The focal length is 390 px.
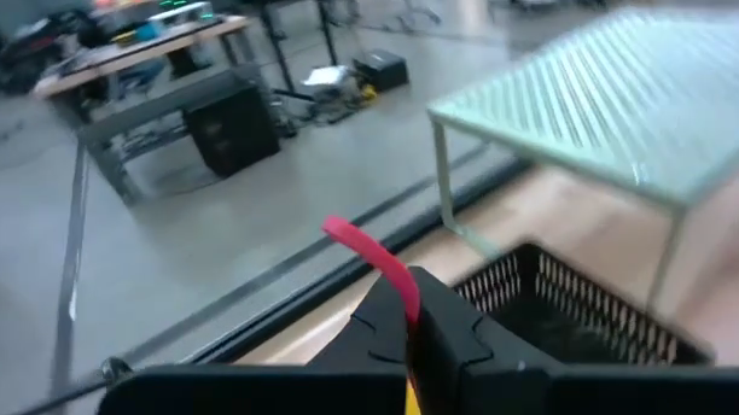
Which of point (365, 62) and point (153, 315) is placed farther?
point (365, 62)

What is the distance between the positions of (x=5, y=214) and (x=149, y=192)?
1.155m

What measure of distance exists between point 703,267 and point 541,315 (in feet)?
0.515

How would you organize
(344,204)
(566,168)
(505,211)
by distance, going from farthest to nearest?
(344,204), (505,211), (566,168)

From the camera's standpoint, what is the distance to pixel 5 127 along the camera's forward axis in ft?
13.449

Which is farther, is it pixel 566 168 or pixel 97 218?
pixel 97 218

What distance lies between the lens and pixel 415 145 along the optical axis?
244.1 centimetres

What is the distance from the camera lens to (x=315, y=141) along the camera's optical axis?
2.811 meters

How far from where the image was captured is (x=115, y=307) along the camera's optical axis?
1.796 m

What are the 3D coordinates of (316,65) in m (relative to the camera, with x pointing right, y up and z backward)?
(-0.503, 1.354, -3.752)

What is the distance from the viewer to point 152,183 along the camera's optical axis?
9.245ft

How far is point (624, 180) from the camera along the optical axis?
0.790 ft

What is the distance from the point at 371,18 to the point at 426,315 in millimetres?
5599

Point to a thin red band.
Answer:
(373, 253)

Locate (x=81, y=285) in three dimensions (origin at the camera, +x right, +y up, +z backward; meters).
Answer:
(-1.490, -0.403, -1.998)

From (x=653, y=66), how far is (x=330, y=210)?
178.4cm

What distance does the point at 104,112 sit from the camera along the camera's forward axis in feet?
9.650

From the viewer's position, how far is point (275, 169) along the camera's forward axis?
2594mm
